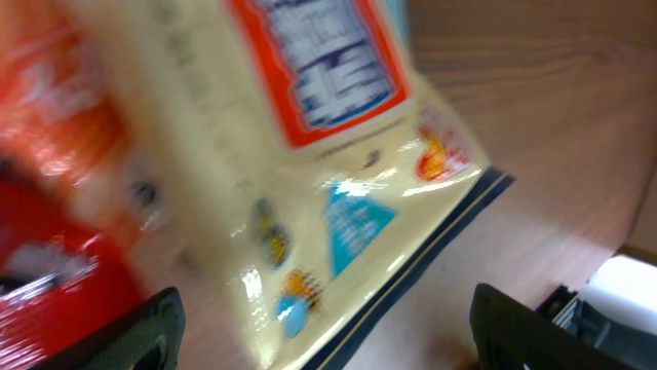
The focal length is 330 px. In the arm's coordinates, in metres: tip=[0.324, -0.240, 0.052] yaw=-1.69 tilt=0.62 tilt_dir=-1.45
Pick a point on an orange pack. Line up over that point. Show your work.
Orange pack: pixel (65, 140)
Spot straight below the gripper: (311, 289)
Gap right in the image ≈ -0.053 m
Gap up in the image ≈ 0.046 m
Image right, in the arm's axes = (cos(yaw), sin(yaw)) = (cos(-1.69), sin(-1.69)) = (-0.119, -0.993)
Image up, in the arm's axes = (-sin(yaw), cos(yaw)) = (0.993, -0.119)
Move = gap right · image right + gap up · image up = -0.053 · (-0.119, -0.993) + 0.046 · (0.993, -0.119) = (0.052, 0.047) m
Goal = tip + move = (0.324, -0.240) + (0.052, 0.047) = (0.376, -0.193) m
Length of the move = √(0.052² + 0.047²) = 0.070 m
Lined up to begin with (within 0.02 m)? 0.070 ≥ 0.02, so no
